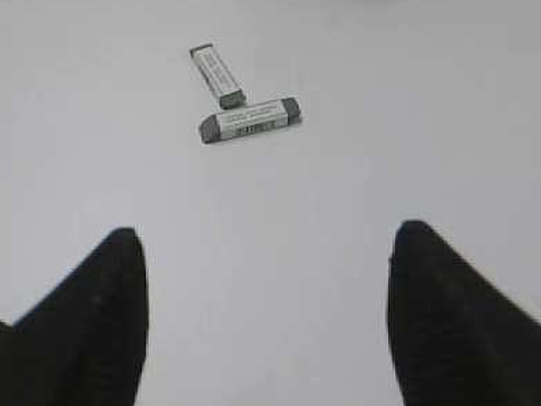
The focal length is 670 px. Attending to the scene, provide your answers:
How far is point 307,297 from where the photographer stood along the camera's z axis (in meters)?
0.371

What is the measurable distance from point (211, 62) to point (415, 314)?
1.195 feet

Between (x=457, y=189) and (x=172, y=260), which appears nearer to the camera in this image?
(x=172, y=260)

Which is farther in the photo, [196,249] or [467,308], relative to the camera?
[196,249]

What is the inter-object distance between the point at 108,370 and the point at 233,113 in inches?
13.21

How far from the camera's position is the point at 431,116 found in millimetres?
442

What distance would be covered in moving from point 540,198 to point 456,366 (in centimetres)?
35.2

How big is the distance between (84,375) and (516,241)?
1.145ft

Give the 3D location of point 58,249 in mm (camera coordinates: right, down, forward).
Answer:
(-117, 25, 381)

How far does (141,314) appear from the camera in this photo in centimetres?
11.5

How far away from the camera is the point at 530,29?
490mm

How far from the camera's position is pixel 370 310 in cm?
36.9

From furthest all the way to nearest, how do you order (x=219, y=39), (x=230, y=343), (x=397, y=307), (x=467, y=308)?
(x=219, y=39)
(x=230, y=343)
(x=397, y=307)
(x=467, y=308)

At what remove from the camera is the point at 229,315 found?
36.4 cm

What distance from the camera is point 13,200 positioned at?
0.397m

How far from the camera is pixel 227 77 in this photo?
0.440 m

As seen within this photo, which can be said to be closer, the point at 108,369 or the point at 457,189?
the point at 108,369

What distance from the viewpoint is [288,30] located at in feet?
1.575

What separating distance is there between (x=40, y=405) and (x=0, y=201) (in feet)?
1.150

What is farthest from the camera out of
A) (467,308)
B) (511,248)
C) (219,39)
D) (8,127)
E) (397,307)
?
(219,39)

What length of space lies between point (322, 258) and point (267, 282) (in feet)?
0.113

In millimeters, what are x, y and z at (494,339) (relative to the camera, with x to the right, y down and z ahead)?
(27, 16, 83)

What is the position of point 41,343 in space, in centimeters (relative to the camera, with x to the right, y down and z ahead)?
(-2.7, 1.7, 8.4)
